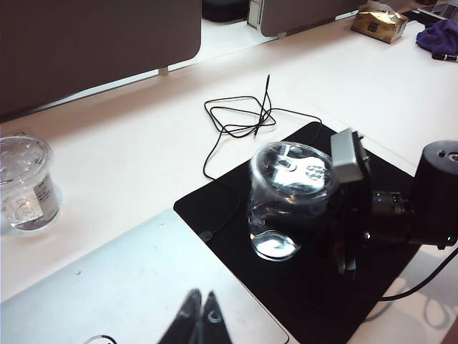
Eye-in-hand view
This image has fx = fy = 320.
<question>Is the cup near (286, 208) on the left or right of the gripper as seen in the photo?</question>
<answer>Easy: right.</answer>
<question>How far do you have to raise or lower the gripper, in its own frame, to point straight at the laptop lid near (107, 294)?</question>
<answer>The gripper should go 0.218 m down.</answer>
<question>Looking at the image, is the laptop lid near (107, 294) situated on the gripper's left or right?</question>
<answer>From what I can see, left.</answer>
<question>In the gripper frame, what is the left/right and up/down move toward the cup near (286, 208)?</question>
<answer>It's 0.062 m right and 0.120 m down in the gripper's frame.</answer>
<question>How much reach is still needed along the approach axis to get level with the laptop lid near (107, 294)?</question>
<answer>The laptop lid near (107, 294): 0.190 m.</answer>
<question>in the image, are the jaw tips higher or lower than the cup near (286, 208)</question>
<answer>In the image, the jaw tips appear lower than the cup near (286, 208).</answer>
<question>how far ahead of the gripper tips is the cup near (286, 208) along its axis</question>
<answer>I'd say 0.219 m.</answer>
